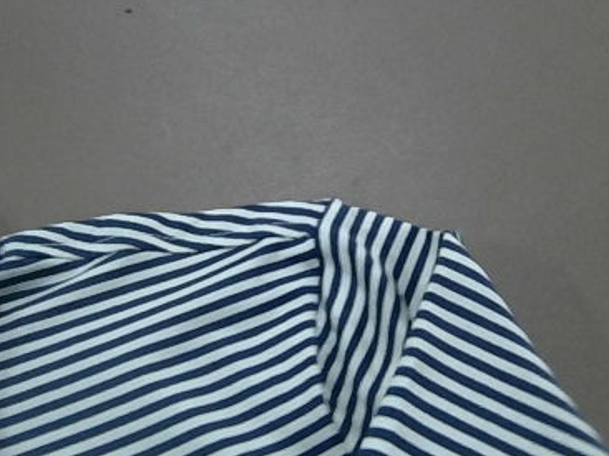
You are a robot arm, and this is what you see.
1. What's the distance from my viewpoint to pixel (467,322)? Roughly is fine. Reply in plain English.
Somewhere near 22 centimetres.
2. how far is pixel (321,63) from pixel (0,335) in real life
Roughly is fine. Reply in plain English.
Around 16 centimetres.
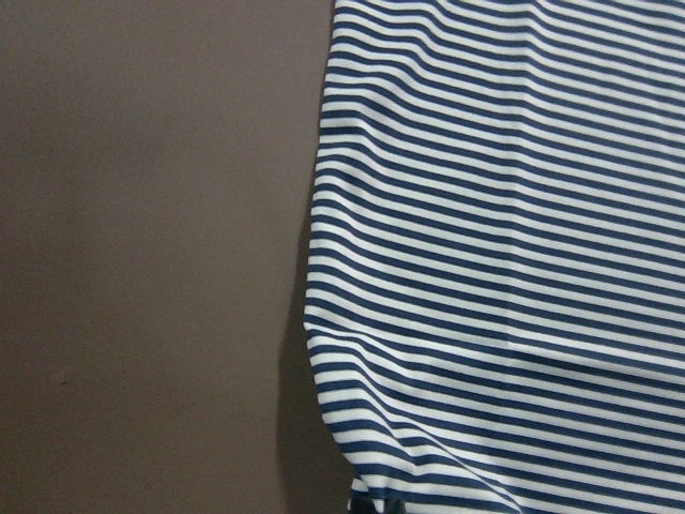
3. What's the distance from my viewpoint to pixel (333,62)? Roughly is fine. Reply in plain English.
Somewhere near 21 centimetres.
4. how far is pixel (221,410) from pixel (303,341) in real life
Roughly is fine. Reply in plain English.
Around 4 centimetres.
